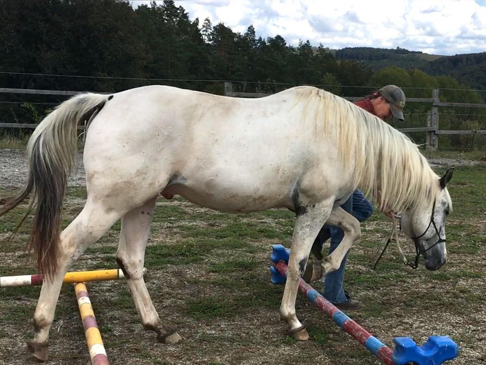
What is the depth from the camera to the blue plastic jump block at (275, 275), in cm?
455.1
